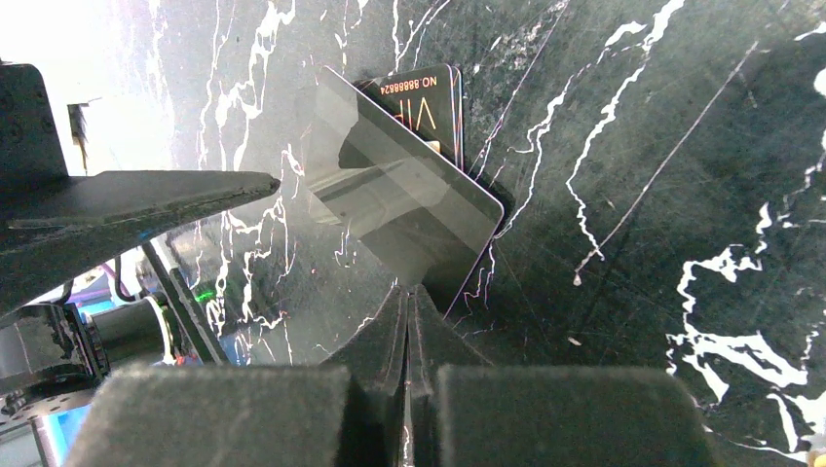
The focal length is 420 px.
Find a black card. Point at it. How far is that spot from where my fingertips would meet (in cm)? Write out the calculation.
Where the fingertips would meet: at (408, 292), depth ≈ 14.9 cm
Black card: at (414, 94), depth ≈ 13.3 cm
Ahead = object depth − fingertip depth = 13.3 − 14.9 = -1.6 cm
Right of the fingertips ≈ 0.2 cm
Down from the fingertips ≈ -6.4 cm
Total distance = √(ahead² + right² + down²) = √((-1.6)² + 0.2² + (-6.4)²) = 6.6 cm
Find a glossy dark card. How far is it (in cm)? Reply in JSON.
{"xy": [411, 206], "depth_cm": 14.6}
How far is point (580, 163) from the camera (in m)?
0.10
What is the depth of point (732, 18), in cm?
7.7
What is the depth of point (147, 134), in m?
0.34
